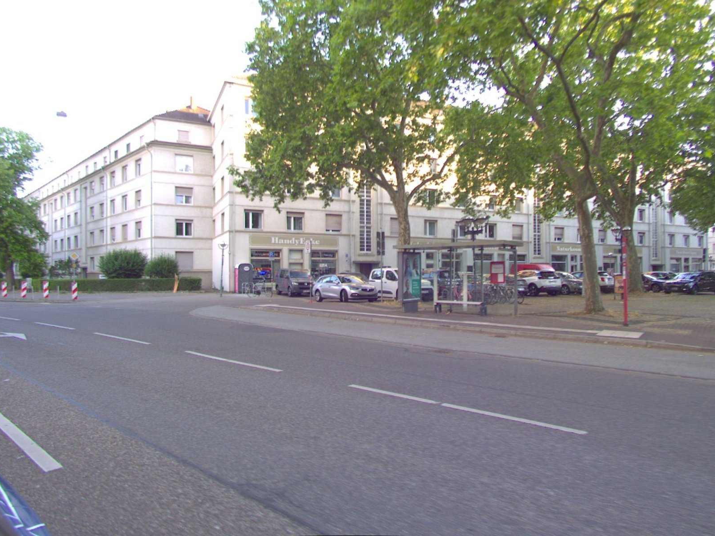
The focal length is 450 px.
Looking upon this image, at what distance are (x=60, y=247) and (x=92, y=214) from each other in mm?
15156

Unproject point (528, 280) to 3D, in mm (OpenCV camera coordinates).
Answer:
(10665, 777, 27914)

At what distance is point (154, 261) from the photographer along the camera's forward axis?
118 feet

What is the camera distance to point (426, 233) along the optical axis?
43.8 meters

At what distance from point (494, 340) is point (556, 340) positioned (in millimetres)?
1521

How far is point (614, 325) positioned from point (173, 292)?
30.4 m

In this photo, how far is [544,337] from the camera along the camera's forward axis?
11.6 meters

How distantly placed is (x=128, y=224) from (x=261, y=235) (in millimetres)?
18032

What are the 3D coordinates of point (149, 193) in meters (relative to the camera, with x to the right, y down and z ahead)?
(-19.57, -6.83, 41.71)

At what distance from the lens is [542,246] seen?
50.7 meters

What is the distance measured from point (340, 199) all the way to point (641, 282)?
23479 mm

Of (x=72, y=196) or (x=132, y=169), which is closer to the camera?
(x=132, y=169)

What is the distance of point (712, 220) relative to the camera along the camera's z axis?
140 feet

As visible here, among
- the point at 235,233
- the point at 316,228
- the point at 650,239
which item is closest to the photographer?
the point at 235,233

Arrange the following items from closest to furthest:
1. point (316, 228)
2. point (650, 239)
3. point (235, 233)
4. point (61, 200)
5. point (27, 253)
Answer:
point (235, 233), point (316, 228), point (27, 253), point (650, 239), point (61, 200)

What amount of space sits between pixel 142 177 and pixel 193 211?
19.3 feet

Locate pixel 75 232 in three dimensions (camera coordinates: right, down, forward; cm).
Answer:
(-3733, -465, 5860)

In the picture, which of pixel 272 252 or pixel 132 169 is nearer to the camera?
pixel 272 252

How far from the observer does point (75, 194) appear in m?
59.3

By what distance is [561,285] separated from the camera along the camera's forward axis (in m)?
27.4

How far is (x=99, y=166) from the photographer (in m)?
53.1

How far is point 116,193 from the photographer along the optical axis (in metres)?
47.9

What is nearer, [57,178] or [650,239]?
[650,239]
